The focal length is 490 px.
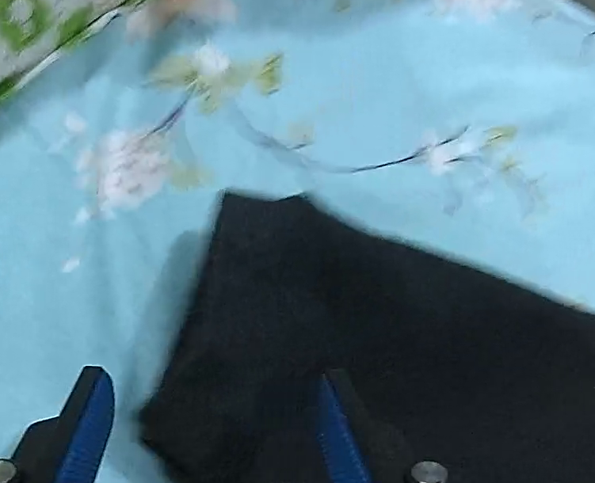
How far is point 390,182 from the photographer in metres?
0.29

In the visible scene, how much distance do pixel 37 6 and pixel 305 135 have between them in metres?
0.18

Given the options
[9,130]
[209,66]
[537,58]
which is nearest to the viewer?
[9,130]

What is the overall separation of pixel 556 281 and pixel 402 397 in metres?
0.15

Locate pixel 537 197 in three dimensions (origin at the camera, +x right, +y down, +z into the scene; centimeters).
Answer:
(17.1, -3.1, 31.4)

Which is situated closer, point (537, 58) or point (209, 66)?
point (209, 66)

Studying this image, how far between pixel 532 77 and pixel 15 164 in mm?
380

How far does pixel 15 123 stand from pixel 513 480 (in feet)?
1.05

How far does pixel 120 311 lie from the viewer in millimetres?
212

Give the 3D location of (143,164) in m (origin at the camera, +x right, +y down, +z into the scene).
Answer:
(-0.081, -0.042, 0.248)

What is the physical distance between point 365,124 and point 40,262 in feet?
0.69

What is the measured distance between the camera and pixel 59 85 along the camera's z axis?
25.5cm

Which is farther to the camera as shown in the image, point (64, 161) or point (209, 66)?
point (209, 66)

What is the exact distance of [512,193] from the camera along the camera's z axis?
12.17 inches

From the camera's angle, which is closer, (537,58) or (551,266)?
(551,266)

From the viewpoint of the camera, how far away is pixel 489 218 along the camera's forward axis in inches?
11.63

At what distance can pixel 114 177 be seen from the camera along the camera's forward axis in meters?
0.24

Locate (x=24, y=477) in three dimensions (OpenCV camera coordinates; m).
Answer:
(-0.045, 0.041, 0.066)

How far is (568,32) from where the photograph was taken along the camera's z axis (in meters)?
0.38

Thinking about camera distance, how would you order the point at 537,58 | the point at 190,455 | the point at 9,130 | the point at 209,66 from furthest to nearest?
the point at 537,58, the point at 209,66, the point at 9,130, the point at 190,455

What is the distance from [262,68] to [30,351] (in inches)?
8.62

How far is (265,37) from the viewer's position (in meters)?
0.31

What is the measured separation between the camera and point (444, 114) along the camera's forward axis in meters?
0.32
